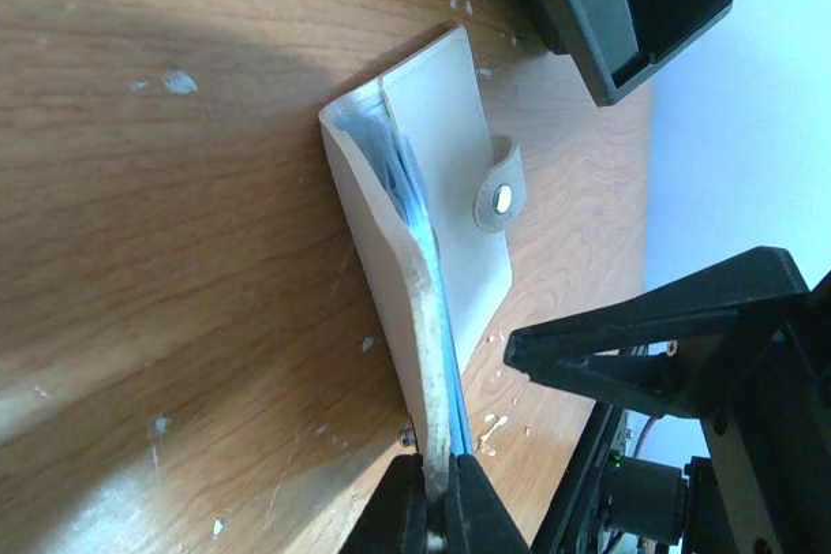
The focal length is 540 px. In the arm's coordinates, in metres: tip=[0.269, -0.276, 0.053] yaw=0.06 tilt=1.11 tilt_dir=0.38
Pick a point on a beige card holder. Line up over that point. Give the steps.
Beige card holder: pixel (430, 94)
Spot straight below the gripper: (259, 443)
Gap right in the picture ≈ 0.068 m
Gap up in the picture ≈ 0.084 m
Picture right, in the arm's axes = (cos(yaw), sin(yaw)) = (cos(0.06), sin(0.06)) = (0.998, 0.060)
Picture up, in the arm's axes = (-sin(yaw), cos(yaw)) = (-0.060, 0.998)
Move = gap right × picture right + gap up × picture up = 0.068 × (0.998, 0.060) + 0.084 × (-0.060, 0.998) = (0.063, 0.088) m
Target = tip + move = (0.269, -0.276) + (0.063, 0.088) = (0.332, -0.188) m
Length of the move = √(0.063² + 0.088²) = 0.108 m
Lined up already (within 0.02 m)? 0.108 ≥ 0.02, so no
